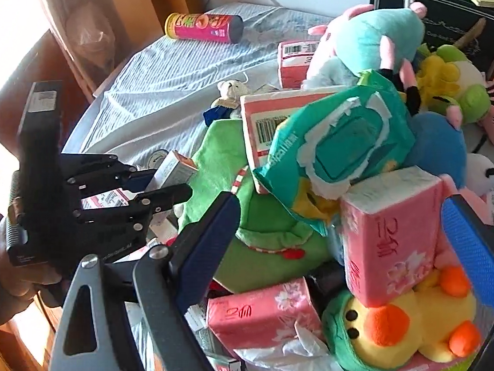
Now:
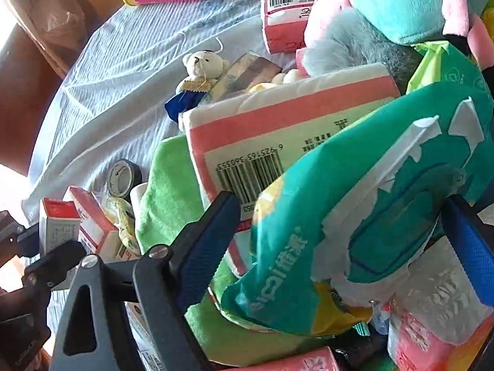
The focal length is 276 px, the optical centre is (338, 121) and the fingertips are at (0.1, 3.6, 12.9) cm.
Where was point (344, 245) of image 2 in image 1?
[313, 146]
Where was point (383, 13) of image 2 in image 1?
[350, 58]
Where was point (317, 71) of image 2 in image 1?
[309, 88]
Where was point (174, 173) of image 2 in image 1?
[221, 138]
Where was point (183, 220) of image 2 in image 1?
[223, 168]
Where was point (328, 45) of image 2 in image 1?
[319, 78]
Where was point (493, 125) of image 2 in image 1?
[412, 121]
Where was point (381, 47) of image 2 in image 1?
[350, 79]
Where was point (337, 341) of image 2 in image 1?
[310, 271]
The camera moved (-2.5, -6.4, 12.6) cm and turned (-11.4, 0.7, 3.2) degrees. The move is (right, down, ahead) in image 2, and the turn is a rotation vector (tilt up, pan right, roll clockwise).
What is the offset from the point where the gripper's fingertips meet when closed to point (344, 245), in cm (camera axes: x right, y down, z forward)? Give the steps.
Same point in image 1: (313, 146)
Lens distortion: small
With the camera's turn undone = (313, 146) rotated by (11.4, -0.7, -3.2) degrees = (309, 92)
Parallax in y = 92 - 245 = -153 px
Pixels from centre = 92 - 121 = -29 px
Depth = (focal length * move down - pixels from centre * move ahead) / parallax = (276 * (-6.4) - (-29) * 12.6) / (-153) = (-1766.4 - (-365.4)) / (-153) = -1401 / (-153) = 9.2 cm
Right of the camera ~ 0.2 cm
Down from the camera ~ 4.4 cm
From the fingertips = (right, down, depth) - fingertips = (0.2, 4.4, 9.2) - (0.1, 3.6, 12.9) = (0.1, 0.8, -3.7) cm
If I closed now, would that point be between the fingertips? maybe
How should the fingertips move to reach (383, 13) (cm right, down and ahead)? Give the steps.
Same point in image 1: (350, 58)
Lens distortion: small
With the camera's turn undone = (350, 58) rotated by (11.4, -0.7, -3.2) degrees = (342, -4)
Parallax in x = 342 - 383 = -41 px
Pixels from centre = 342 - 338 = 4 px
Depth = (focal length * move right - pixels from centre * move ahead) / parallax = (276 * (-2.5) - 4 * 12.6) / (-41) = (-690 - 50.4) / (-41) = -740.4 / (-41) = 18.1 cm
Right of the camera ~ 3.2 cm
Down from the camera ~ -7.6 cm
From the fingertips = (right, down, depth) - fingertips = (3.2, -7.6, 18.1) - (0.1, 3.6, 12.9) = (3.1, -11.2, 5.2) cm
If I closed now, would that point be between the fingertips? no
